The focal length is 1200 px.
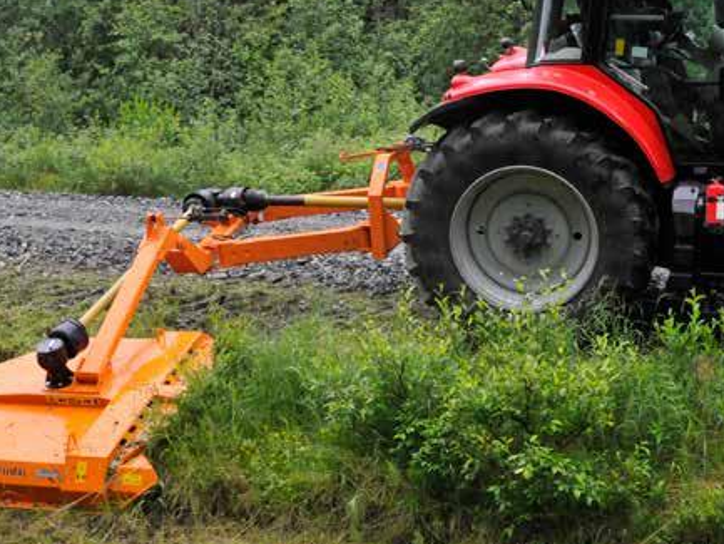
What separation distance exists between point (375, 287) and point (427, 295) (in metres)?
1.48

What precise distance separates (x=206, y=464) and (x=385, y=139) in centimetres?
803

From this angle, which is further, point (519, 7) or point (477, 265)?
point (519, 7)

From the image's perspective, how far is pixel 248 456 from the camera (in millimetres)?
5055

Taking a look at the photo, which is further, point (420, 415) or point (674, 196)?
point (674, 196)

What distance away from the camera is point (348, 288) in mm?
7784

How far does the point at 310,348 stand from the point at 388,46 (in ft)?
37.9

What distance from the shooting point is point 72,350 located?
5288mm

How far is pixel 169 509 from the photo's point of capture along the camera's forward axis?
497 centimetres

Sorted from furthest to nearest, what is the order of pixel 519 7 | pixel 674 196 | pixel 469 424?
pixel 519 7 > pixel 674 196 > pixel 469 424

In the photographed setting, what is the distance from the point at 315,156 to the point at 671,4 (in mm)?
6097

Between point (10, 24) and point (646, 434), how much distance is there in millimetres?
15134

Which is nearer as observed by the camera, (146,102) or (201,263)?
(201,263)

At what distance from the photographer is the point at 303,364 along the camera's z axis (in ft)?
17.5

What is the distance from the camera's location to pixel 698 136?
6121 millimetres

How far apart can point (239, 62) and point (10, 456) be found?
11933mm

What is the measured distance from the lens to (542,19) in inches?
246

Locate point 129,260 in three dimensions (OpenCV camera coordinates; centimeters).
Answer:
(-164, -8, 863)

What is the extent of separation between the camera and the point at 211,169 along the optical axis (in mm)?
11841

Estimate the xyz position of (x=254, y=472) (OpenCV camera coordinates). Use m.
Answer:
(-0.44, 0.82, 4.96)

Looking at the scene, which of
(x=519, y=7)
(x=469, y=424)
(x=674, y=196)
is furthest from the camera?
(x=519, y=7)

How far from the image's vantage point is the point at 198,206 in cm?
634

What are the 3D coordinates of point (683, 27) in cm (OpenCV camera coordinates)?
(163, -124, 605)
